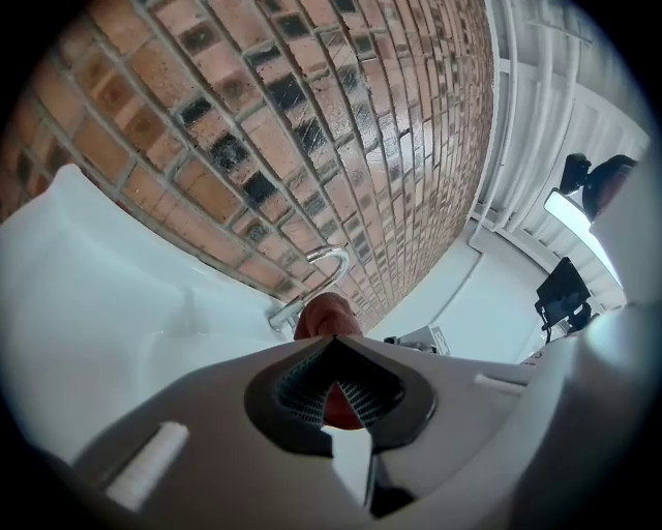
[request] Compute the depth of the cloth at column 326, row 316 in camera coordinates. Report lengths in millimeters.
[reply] Depth: 155 mm.
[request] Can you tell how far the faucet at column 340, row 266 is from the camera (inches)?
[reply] That's 14.0 in.
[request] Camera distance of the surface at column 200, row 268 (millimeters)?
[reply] Maybe 236 mm.
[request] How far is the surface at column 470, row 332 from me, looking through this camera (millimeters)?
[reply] Estimated at 1123 mm.
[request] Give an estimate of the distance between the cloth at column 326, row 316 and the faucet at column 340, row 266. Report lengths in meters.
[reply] I get 0.208 m.
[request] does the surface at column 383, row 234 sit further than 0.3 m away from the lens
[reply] yes
